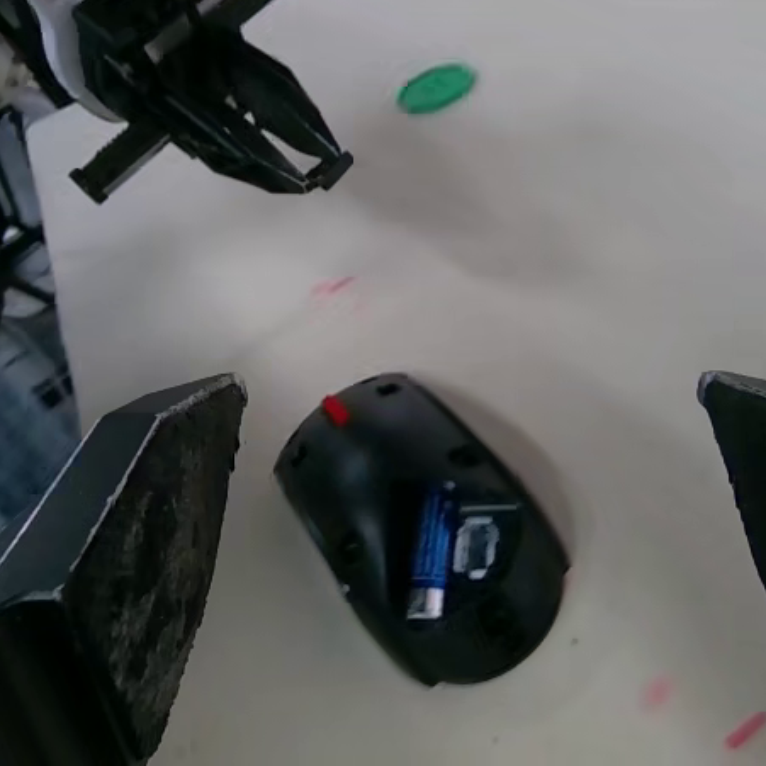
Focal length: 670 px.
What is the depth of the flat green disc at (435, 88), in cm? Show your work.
Real size: about 5.0 cm
Opposite edges: (400, 106), (473, 70)
Size in the image = sqrt((473 - 400)^2 + (106 - 70)^2) = 81 px
Distance = focal length * real size / size in the image = 670 * 5.0 / 81 = 41.4 cm
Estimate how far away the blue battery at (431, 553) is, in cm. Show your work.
Real size: about 3.6 cm
Opposite edges: (422, 621), (441, 484)
Size in the image = sqrt((441 - 422)^2 + (621 - 484)^2) = 138 px
Distance = focal length * real size / size in the image = 670 * 3.6 / 138 = 17.5 cm
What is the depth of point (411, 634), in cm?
17.5
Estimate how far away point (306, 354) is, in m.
0.285
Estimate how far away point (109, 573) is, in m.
0.060
